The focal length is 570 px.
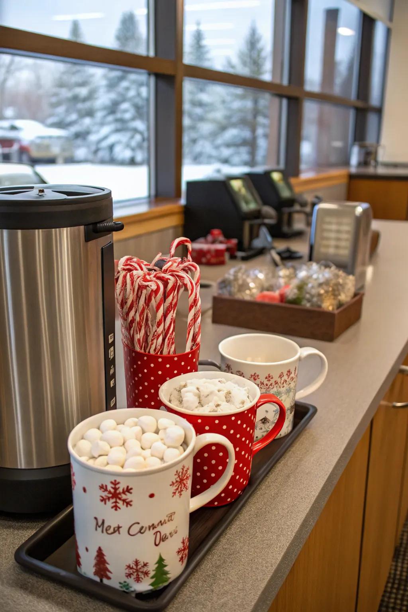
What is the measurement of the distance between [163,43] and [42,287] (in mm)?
1900

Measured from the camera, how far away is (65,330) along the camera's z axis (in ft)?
1.76

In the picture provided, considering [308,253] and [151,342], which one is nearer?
[151,342]

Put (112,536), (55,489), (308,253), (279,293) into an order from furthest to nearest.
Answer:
(308,253) → (279,293) → (55,489) → (112,536)

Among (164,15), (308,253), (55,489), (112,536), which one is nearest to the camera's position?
(112,536)

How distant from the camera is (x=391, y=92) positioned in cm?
548

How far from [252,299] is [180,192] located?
1.23 meters

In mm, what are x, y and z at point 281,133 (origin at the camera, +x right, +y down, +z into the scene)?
(483, -1080, 3580)

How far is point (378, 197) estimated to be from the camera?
14.7ft

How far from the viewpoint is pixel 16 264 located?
0.50 m

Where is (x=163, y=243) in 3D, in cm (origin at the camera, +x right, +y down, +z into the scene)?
(-15, -23, 212)

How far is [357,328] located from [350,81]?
4327 mm

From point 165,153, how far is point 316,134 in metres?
2.40

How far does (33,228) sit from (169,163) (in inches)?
74.1

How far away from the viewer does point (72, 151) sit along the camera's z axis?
6.33 feet

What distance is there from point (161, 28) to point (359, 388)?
1724mm

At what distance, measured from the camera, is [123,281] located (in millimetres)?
657

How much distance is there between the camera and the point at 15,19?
5.16ft

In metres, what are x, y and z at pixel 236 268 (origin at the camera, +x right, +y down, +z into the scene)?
(0.08, -0.09, 1.33)

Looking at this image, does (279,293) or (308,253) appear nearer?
(279,293)

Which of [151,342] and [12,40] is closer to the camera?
[151,342]

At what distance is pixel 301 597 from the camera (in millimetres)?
687

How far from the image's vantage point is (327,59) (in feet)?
14.2
